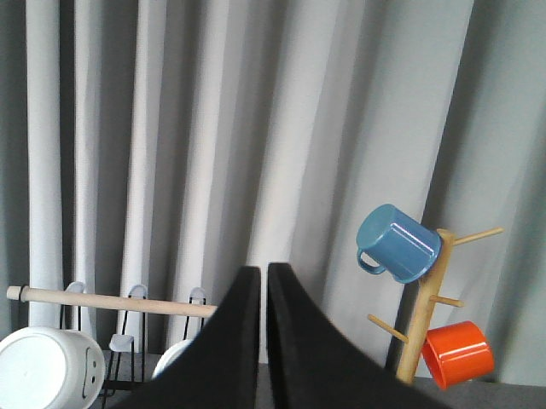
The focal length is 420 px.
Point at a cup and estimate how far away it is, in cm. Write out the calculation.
Location: (404, 249)
Edge pixels: (361, 226), (429, 268)
Span in pixels = sqrt((429 - 361)^2 + (268 - 226)^2) = 80 px
Real span: about 9.5 cm
Depth = focal length * real span / span in pixels = 420 * 9.5 / 80 = 49.9 cm
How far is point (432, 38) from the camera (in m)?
0.529
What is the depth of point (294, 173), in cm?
56.2
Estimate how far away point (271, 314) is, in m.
0.095
